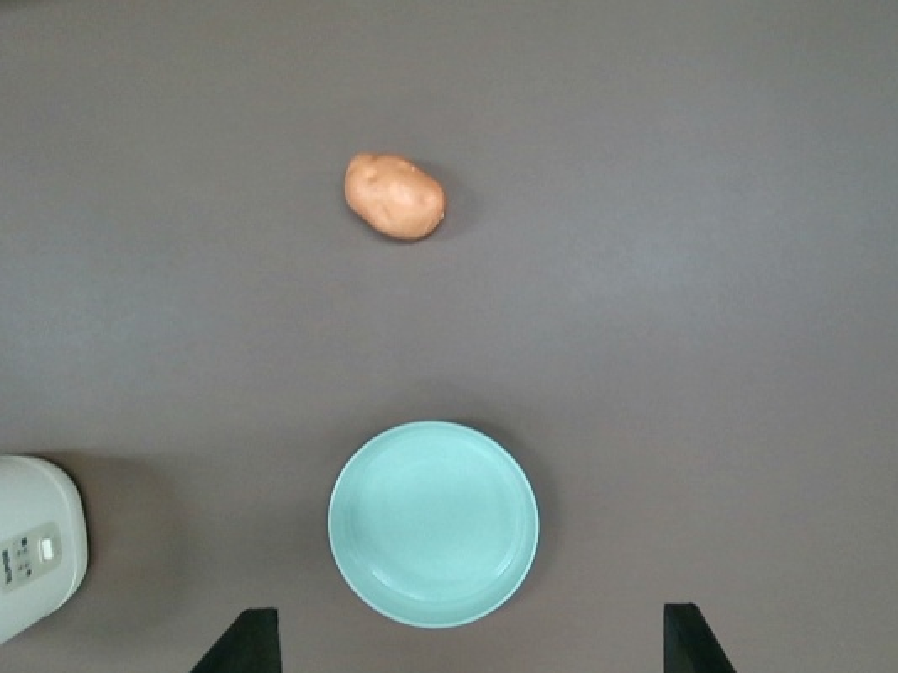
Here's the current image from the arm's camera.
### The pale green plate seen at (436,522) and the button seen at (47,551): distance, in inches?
Approx. 13.4 inches

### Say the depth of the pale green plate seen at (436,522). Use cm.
Approx. 62.8 centimetres

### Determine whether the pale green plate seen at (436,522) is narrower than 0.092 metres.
No

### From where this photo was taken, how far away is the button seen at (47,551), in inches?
Approx. 22.2 inches

